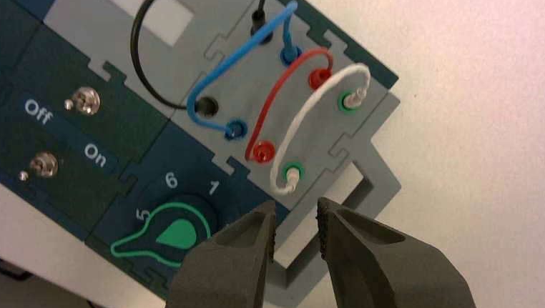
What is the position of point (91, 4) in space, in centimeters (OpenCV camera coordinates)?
(-11.2, -9.3, 19.0)

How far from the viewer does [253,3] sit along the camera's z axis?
0.18m

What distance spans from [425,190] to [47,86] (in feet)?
1.03

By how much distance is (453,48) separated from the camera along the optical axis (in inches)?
10.41

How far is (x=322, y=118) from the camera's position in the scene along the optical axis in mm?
193

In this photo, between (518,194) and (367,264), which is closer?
(367,264)

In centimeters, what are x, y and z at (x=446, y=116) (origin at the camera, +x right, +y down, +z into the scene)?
(15.8, -3.4, 27.3)

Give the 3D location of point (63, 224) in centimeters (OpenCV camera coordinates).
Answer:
(-14.6, 5.0, 21.2)

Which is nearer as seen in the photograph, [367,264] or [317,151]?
[367,264]

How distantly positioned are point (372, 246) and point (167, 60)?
0.546 ft

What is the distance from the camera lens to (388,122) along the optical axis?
0.906 feet

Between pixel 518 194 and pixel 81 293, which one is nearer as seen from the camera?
pixel 518 194

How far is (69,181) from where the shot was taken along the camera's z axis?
0.21 m

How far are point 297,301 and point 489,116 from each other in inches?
9.21

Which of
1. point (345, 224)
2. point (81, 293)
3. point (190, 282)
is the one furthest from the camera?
point (81, 293)

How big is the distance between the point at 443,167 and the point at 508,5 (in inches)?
5.84

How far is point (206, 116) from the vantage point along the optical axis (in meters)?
0.19

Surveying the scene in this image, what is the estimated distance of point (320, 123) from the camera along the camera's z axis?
0.19 metres

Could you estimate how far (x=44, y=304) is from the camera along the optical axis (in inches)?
20.61

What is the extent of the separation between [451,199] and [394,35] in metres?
0.16

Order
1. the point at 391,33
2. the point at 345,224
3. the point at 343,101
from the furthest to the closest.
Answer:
the point at 391,33, the point at 343,101, the point at 345,224

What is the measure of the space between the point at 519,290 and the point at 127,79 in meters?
0.39

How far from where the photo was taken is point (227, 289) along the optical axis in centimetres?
7.0
